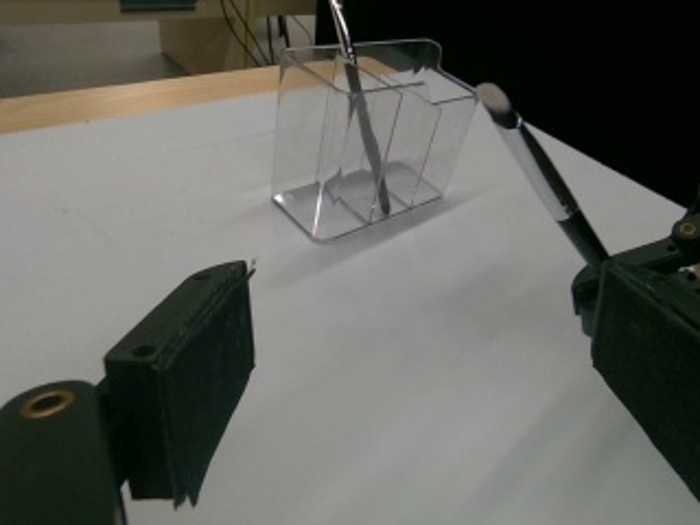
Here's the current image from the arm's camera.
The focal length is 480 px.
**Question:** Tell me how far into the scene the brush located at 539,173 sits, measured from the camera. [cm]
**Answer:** That's 11.7 cm.

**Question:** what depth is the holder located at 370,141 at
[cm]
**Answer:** It's roughly 27.1 cm from the lens.

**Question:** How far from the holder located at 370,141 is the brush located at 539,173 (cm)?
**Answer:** I get 16.4 cm.

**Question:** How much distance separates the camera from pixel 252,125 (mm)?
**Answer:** 402 mm from the camera.

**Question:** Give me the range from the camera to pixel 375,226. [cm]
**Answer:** Somewhere near 32.7 cm.

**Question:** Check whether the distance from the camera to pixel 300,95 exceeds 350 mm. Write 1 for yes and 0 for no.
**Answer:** 0

